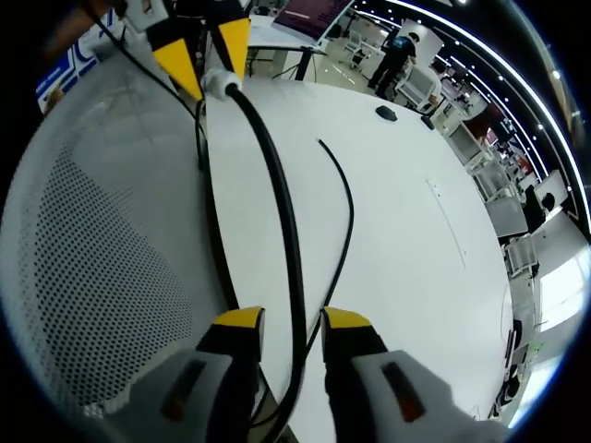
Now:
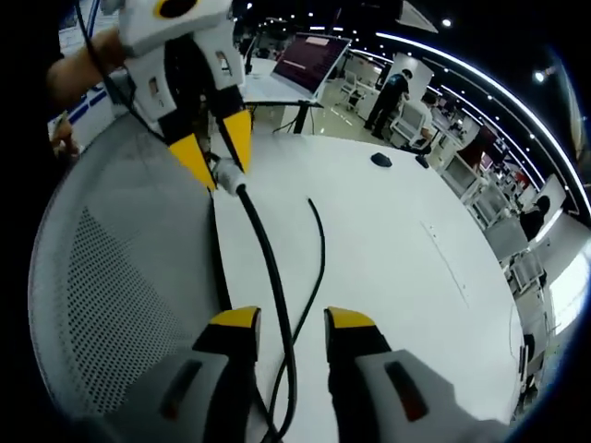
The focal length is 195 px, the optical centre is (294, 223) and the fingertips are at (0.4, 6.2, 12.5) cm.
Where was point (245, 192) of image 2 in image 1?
[238, 91]
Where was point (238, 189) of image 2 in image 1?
[228, 89]
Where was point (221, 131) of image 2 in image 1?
[214, 40]
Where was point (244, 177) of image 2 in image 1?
[235, 77]
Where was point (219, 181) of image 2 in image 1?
[207, 89]
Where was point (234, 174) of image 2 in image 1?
[223, 75]
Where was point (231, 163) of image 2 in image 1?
[222, 69]
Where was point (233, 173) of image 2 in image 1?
[222, 75]
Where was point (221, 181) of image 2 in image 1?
[209, 87]
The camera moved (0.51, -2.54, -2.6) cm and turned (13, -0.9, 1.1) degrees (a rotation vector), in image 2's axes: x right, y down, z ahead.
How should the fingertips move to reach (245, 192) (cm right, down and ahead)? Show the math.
Match in image 1: (238, 91)
Lens distortion: too large to triangulate
Estimated depth ≈ 13.5 cm
Right of the camera = (x - centre x) * depth / focal length = (245 - 294) * 13.5 / 195 = -3.4 cm
Down from the camera = (y - centre y) * depth / focal length = (192 - 223) * 13.5 / 195 = -2.1 cm
Offset = (right, down, depth) - fingertips = (-3.4, -2.1, 13.5) - (0.4, 6.2, 12.5) = (-3.8, -8.3, 1.0) cm
If I closed now, would that point be between the fingertips? no
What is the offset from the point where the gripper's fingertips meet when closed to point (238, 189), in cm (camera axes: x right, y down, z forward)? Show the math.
Match in image 1: (228, 89)
Lens distortion: too large to triangulate
Estimated depth ≈ 13.3 cm
Right of the camera ≈ -4.0 cm
Down from the camera ≈ -2.4 cm
Offset = (right, down, depth) - fingertips = (-4.0, -2.4, 13.3) - (0.4, 6.2, 12.5) = (-4.4, -8.6, 0.8) cm
If I closed now, would that point be between the fingertips? no
